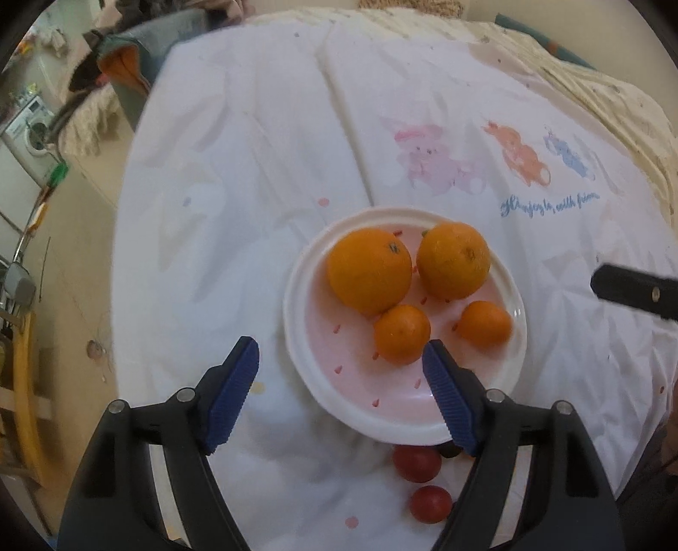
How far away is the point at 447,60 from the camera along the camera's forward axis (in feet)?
1.45

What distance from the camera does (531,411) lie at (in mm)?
60

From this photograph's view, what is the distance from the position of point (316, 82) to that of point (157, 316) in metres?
0.39

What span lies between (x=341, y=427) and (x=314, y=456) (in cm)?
2.9

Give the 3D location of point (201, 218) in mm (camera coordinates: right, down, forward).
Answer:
(-120, -49, 204)

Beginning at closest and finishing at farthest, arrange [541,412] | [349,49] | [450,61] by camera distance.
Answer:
[541,412], [349,49], [450,61]

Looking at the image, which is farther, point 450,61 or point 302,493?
point 450,61

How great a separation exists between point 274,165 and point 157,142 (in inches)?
5.94

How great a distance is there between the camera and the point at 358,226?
22.4cm

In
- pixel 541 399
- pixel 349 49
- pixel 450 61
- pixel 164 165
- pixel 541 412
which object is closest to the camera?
pixel 541 412

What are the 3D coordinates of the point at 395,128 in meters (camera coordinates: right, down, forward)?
(0.075, -0.196, 0.308)

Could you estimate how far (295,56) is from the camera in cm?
37.6

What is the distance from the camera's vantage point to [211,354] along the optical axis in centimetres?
16.3

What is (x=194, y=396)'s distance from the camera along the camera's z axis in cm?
6.9

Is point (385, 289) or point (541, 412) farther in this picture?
point (385, 289)

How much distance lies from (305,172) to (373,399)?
22.4 cm

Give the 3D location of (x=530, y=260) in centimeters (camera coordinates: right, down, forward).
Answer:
(19.8, -1.5, 22.1)

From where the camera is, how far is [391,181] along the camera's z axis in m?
0.27

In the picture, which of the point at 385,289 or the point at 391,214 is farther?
the point at 391,214

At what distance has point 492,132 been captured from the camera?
320 millimetres

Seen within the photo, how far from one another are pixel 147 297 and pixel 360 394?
0.20m

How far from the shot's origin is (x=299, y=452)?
0.15 metres

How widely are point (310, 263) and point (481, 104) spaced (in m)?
0.44
